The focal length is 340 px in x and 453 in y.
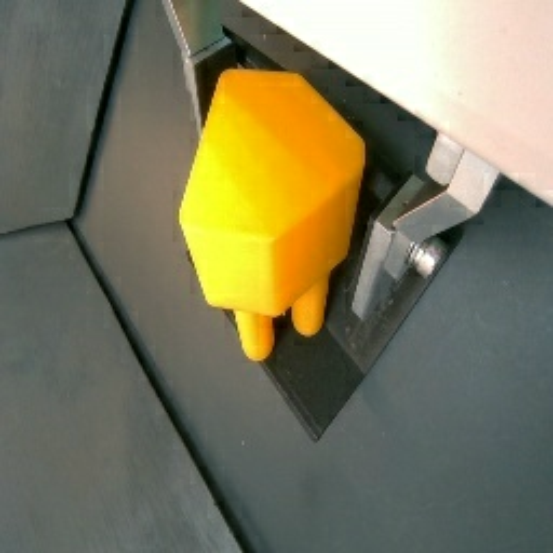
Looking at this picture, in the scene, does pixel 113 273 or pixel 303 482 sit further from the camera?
pixel 113 273

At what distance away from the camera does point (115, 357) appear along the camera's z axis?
0.309 metres

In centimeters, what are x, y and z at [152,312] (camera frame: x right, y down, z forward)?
(-10.6, 2.4, 30.4)

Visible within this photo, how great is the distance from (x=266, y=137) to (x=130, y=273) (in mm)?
232

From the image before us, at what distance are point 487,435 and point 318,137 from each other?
0.141 m

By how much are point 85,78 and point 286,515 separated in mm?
320

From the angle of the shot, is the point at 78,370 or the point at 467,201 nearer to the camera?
the point at 467,201

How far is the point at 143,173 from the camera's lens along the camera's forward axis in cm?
29.4

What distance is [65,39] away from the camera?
11.20 inches

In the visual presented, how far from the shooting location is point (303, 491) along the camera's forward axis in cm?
23.1

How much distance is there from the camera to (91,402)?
0.967 ft

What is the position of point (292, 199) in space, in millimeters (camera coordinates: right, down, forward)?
(7, -19, 113)

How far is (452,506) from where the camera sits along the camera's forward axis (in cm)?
17.9

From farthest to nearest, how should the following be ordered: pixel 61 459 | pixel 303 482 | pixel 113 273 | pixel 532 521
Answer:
pixel 113 273, pixel 61 459, pixel 303 482, pixel 532 521

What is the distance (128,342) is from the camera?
0.315 metres

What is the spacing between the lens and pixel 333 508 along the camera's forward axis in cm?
21.9

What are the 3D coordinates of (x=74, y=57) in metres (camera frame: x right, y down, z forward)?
(-0.170, -0.143, 0.290)

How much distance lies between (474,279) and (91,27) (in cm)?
32.0

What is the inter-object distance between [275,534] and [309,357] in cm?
12.1

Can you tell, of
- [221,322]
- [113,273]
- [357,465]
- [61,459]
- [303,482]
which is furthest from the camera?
[113,273]

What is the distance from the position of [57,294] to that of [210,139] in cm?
28.8

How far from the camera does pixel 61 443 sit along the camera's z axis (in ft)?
0.929

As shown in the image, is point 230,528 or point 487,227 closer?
point 487,227
